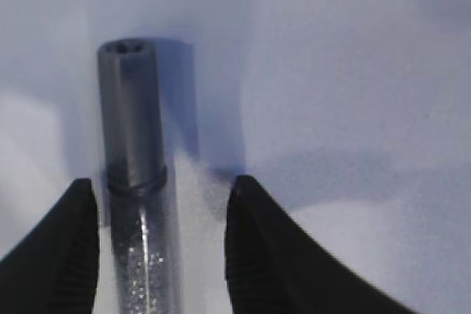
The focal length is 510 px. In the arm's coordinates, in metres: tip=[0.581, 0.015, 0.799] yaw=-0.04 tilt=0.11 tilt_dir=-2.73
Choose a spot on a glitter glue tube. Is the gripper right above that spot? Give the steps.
Glitter glue tube: pixel (138, 210)
Spot straight below the gripper: (159, 192)
Gap right in the picture ≈ -0.003 m
Gap up in the picture ≈ 0.006 m, after correcting for the viewing angle (in raw pixels, the point is below the landing spot)
Picture right, in the arm's axes = (cos(yaw), sin(yaw)) = (cos(-0.04), sin(-0.04)) = (0.999, -0.040)
Picture up, in the arm's axes = (-sin(yaw), cos(yaw)) = (0.040, 0.999)
Move = gap right × picture right + gap up × picture up = -0.003 × (0.999, -0.040) + 0.006 × (0.040, 0.999) = (-0.003, 0.006) m
Target = tip + move = (0.581, 0.015) + (-0.003, 0.006) = (0.578, 0.021) m
Length of the move = √((-0.003)² + 0.006²) = 0.007 m
Lined up (within 0.02 m)? 0.007 < 0.02, so yes
